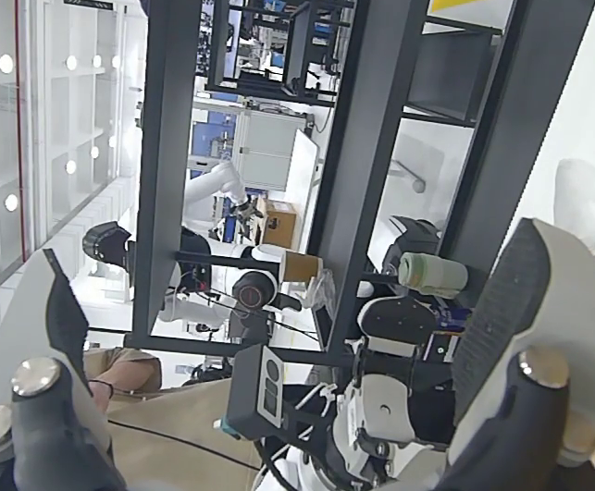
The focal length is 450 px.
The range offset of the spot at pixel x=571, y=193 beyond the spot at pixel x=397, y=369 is 7.7 cm.
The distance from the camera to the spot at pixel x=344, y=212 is 80.9 cm.
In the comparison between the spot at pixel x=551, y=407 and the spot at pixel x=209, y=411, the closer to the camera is the spot at pixel x=551, y=407.
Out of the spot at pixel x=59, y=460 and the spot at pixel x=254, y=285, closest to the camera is the spot at pixel x=59, y=460.
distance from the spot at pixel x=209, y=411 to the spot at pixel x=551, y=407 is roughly 90.8 cm
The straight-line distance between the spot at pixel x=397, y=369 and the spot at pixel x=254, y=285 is 111.5 cm.
